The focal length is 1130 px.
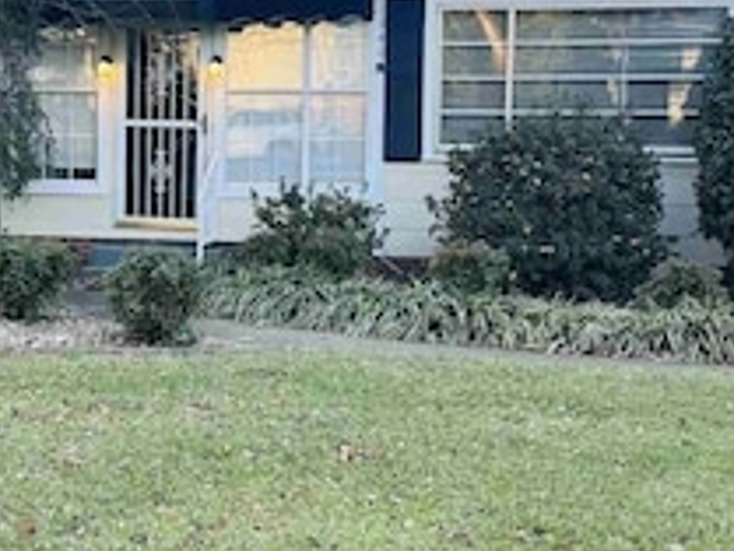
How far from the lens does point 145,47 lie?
34.2 feet

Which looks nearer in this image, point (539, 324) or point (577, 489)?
point (577, 489)

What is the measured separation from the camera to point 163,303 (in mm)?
7208

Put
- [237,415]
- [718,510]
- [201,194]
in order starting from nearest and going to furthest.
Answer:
[718,510] < [237,415] < [201,194]

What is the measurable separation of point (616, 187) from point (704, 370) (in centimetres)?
200

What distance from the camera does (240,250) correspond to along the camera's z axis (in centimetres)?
944

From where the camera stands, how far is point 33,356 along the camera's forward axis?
671 centimetres

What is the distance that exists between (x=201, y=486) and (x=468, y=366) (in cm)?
270

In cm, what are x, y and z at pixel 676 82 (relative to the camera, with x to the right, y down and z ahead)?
(256, -166, 994)

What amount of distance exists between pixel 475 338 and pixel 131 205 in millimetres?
4224

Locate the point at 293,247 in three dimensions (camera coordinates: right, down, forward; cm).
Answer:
(-61, -24, 915)

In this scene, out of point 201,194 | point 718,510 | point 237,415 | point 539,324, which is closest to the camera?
point 718,510

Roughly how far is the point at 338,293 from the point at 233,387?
96.4 inches

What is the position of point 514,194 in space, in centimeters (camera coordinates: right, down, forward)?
(109, -64, 892)

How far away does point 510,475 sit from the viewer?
4.97 m

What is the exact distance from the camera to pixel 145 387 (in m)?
6.03

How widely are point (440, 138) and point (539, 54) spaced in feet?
3.65

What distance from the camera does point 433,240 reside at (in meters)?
10.0

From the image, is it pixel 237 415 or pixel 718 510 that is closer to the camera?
pixel 718 510

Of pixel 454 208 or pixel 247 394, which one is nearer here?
pixel 247 394

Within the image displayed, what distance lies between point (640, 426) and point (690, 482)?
0.84m

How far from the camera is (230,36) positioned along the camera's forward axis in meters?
10.2

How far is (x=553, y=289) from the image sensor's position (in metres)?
9.07
